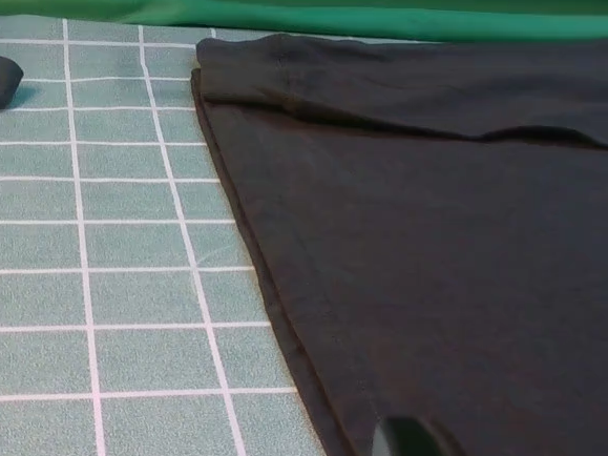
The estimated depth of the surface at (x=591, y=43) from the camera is 0.713 meters.
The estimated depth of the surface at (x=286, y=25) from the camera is 0.657 meters.
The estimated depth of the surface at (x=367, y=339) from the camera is 0.394 meters.
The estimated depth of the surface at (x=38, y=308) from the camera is 0.380 meters.
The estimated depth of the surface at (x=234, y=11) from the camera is 0.647 meters.
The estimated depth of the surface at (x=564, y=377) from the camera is 0.398 meters.
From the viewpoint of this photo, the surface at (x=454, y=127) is 0.582 meters away.
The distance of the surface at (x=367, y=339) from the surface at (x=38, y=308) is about 0.136 meters.
